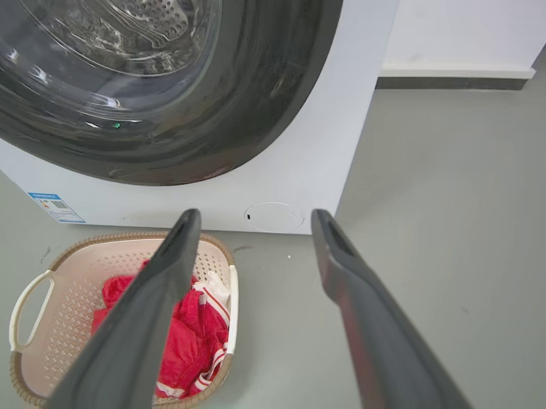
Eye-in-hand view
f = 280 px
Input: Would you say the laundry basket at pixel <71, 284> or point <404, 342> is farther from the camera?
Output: the laundry basket at pixel <71, 284>
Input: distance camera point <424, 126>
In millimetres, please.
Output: about 840 mm
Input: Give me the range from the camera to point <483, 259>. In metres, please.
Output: about 0.59 m
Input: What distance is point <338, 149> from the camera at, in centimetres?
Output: about 40 cm
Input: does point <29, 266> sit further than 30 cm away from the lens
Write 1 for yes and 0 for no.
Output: 1
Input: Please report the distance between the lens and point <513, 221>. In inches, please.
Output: about 25 in
